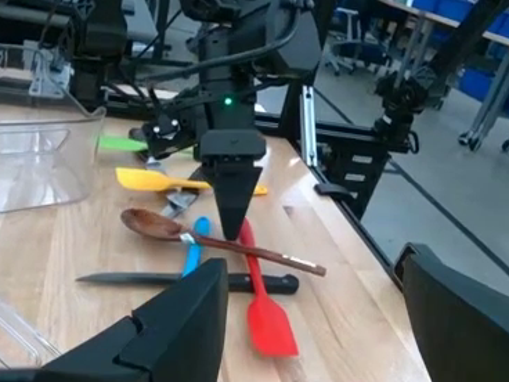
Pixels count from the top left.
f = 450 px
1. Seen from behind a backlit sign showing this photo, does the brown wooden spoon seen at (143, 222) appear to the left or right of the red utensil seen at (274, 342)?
right
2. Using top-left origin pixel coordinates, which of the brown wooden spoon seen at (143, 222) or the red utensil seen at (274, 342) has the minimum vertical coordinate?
the brown wooden spoon
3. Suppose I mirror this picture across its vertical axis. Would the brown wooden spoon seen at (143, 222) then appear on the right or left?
right
